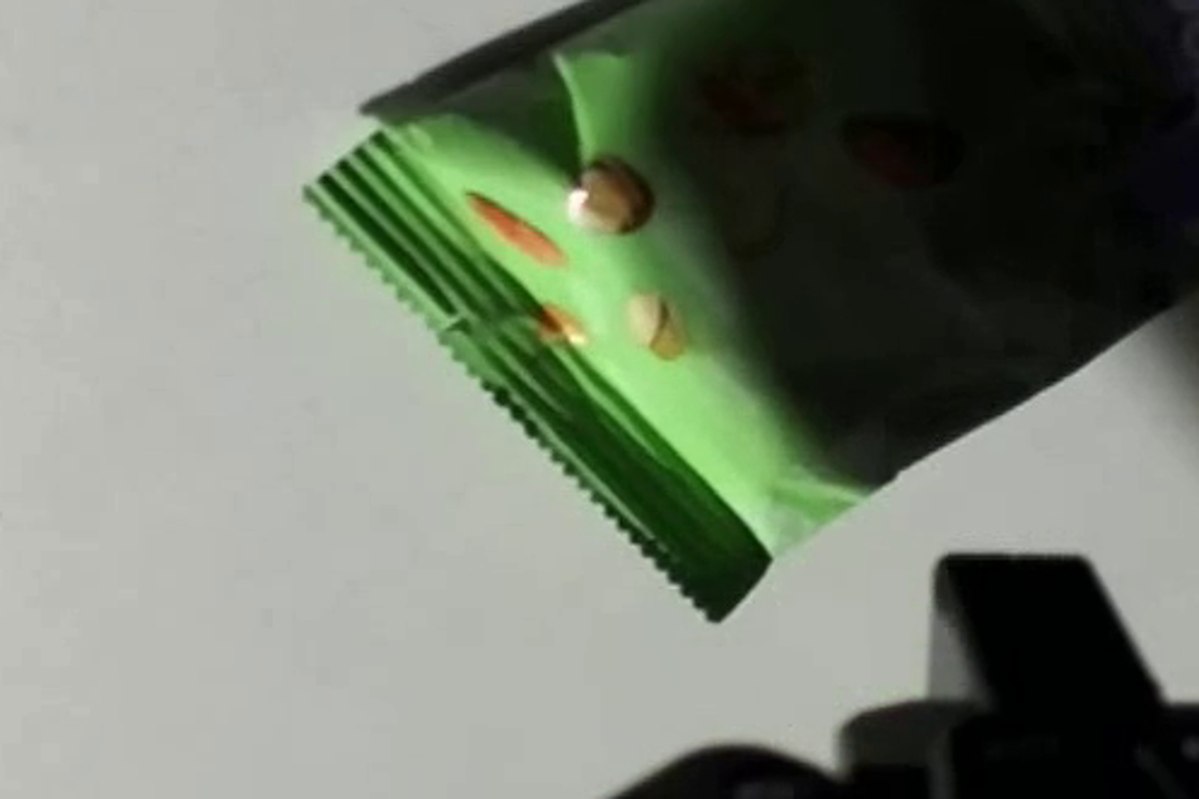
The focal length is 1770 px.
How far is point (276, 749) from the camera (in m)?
0.325
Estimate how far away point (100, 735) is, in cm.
31.6
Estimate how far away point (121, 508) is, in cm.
27.3
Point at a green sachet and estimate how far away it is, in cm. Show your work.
Location: (758, 235)
Opposite edges: (500, 401), (1132, 25)
Span in pixels = √((1132 - 500)² + (401 - 25)²) = 735 px
Real span ≈ 9.6 cm
Distance = focal length · real span / span in pixels = 1770 · 9.6 / 735 = 23.1 cm
